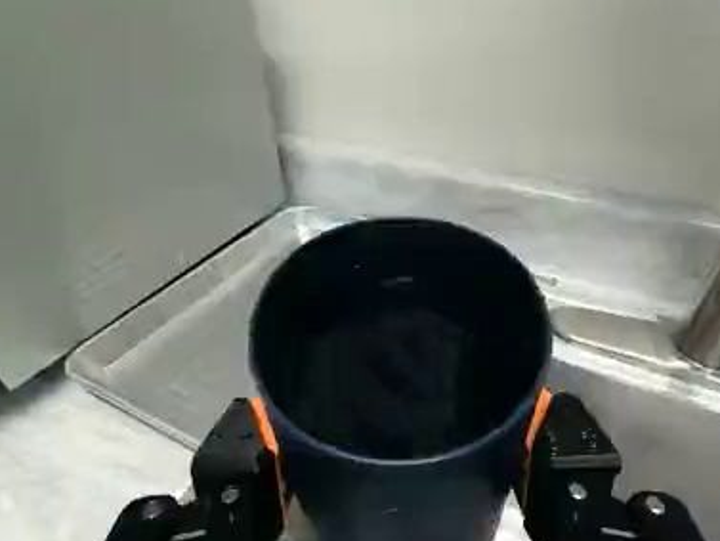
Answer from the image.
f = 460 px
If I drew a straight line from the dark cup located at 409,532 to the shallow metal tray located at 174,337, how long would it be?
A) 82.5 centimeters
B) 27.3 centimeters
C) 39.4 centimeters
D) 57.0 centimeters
C)
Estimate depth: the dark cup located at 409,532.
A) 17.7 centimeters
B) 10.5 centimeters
B)
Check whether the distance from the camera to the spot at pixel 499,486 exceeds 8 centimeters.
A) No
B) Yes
B)
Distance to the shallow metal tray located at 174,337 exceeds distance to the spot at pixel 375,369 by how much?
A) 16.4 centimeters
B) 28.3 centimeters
B)
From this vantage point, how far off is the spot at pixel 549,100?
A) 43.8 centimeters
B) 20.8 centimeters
A)
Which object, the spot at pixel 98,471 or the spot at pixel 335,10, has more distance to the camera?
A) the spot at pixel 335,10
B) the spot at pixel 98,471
A)
